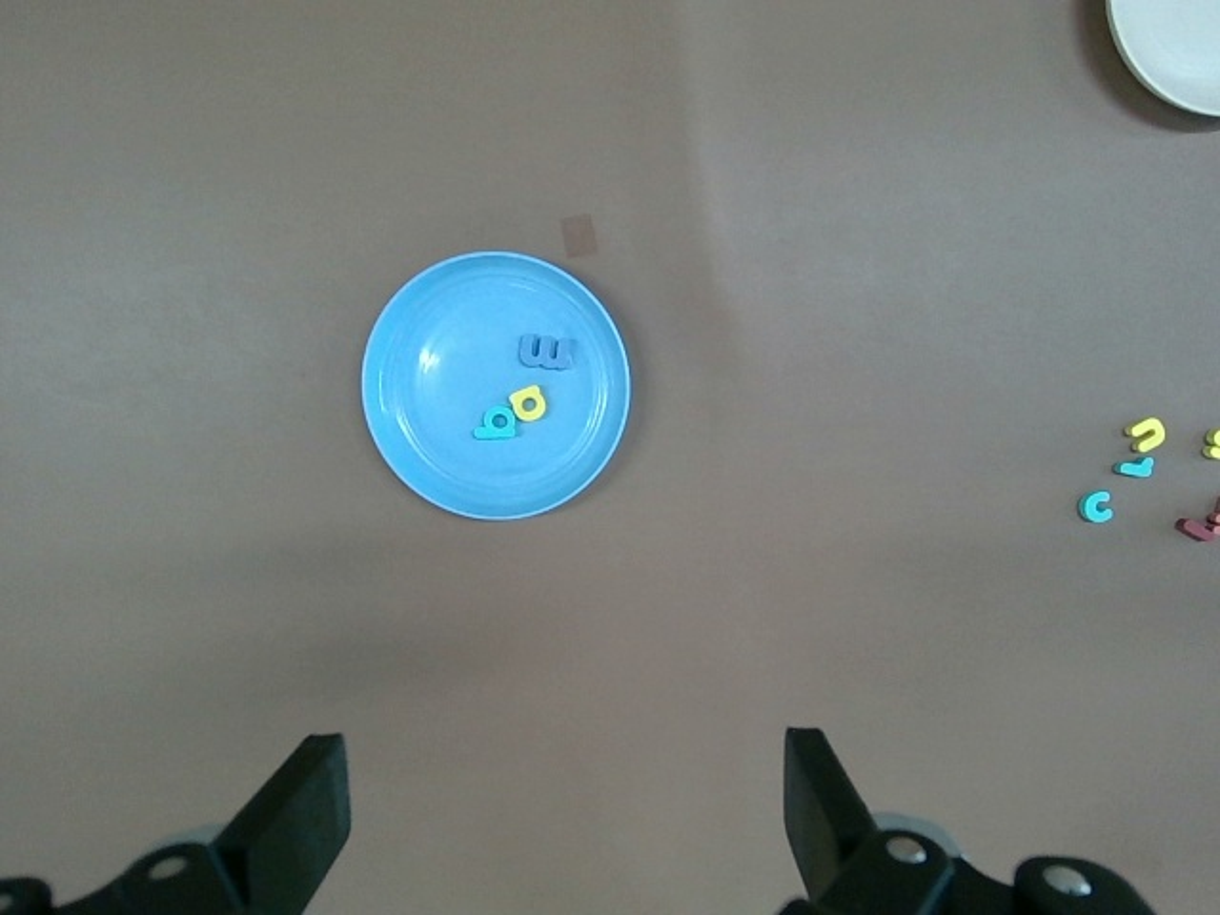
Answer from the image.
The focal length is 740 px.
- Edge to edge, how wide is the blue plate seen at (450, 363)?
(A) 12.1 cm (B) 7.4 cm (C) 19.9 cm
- C
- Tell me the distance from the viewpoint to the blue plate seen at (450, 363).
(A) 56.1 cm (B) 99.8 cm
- A
